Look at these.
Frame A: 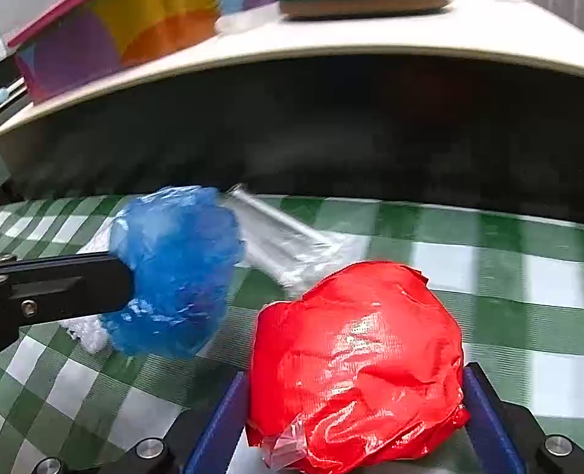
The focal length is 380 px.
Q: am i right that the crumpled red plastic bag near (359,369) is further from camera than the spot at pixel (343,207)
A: no
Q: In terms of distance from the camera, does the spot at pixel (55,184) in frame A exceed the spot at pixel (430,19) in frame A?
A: yes
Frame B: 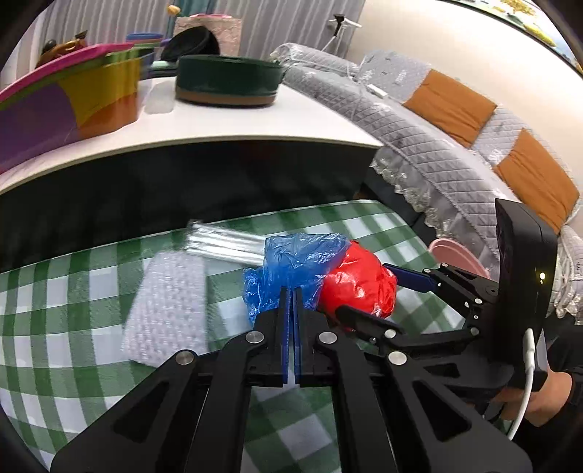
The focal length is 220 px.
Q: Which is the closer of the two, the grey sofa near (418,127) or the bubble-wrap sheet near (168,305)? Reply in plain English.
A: Comparing how far the grey sofa near (418,127) and the bubble-wrap sheet near (168,305) are from the camera, the nearer is the bubble-wrap sheet.
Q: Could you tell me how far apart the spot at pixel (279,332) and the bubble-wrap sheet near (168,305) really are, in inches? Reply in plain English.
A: Measured in 3D, the distance from the spot at pixel (279,332) to the bubble-wrap sheet near (168,305) is 3.5 in.
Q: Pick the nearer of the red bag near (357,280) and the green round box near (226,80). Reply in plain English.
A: Checking the red bag near (357,280) against the green round box near (226,80), the one with less depth is the red bag.
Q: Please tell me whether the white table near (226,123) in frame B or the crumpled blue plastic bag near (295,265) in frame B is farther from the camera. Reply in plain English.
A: Of the white table near (226,123) in frame B and the crumpled blue plastic bag near (295,265) in frame B, the one farther from the camera is the white table.
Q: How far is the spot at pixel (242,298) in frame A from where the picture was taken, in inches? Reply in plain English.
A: The depth of the spot at pixel (242,298) in frame A is 7.6 in.
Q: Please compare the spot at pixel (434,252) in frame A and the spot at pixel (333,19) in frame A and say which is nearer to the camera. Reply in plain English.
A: Depth-wise, of the spot at pixel (434,252) in frame A and the spot at pixel (333,19) in frame A, the nearer is the spot at pixel (434,252) in frame A.
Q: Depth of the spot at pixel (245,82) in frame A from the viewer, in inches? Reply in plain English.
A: Measured from the camera, the spot at pixel (245,82) in frame A is 8.0 in away.
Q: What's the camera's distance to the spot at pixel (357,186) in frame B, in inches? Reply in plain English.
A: In camera coordinates, the spot at pixel (357,186) in frame B has a depth of 12.3 in.
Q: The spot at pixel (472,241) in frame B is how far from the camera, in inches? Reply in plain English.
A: Looking through the camera, the spot at pixel (472,241) in frame B is about 22.2 in away.
